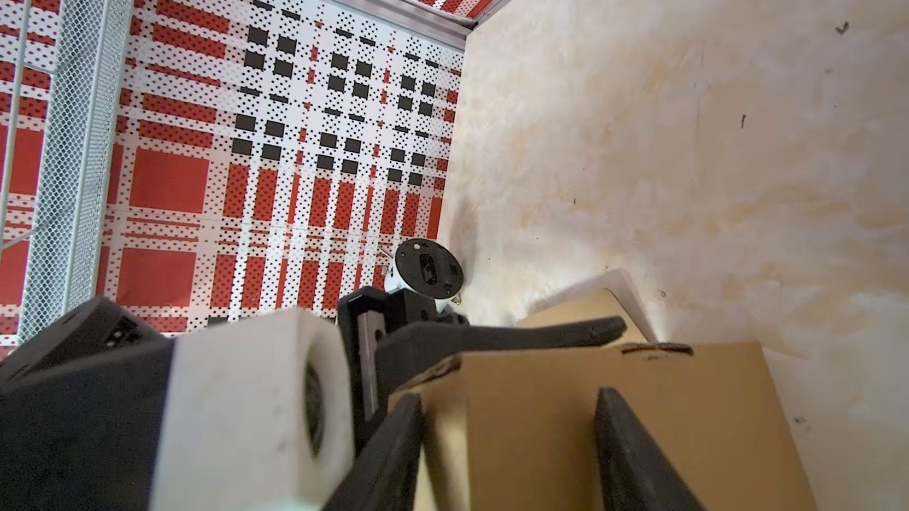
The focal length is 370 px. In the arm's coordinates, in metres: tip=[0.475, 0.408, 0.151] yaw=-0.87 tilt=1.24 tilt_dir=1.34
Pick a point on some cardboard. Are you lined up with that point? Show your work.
Cardboard: pixel (536, 501)
Going straight down, the gripper lands at: (501, 418)
Offset right in the image ~ 0.014 m
Offset up in the image ~ -0.013 m
Image right, in the arm's axes = (cos(yaw), sin(yaw)) = (cos(-0.87), sin(-0.87)) = (0.645, -0.764)
Image up, in the arm's axes = (-sin(yaw), cos(yaw)) = (0.764, 0.645)
Move = offset right * image right + offset up * image up = 0.014 * (0.645, -0.764) + (-0.013) * (0.764, 0.645) = (-0.001, -0.019) m
Goal = tip + move = (0.475, 0.408) + (-0.001, -0.019) = (0.474, 0.389) m
Length of the move = sqrt((-0.001)**2 + (-0.019)**2) = 0.019 m
Lined up (within 0.02 m)? 0.019 < 0.02, so yes
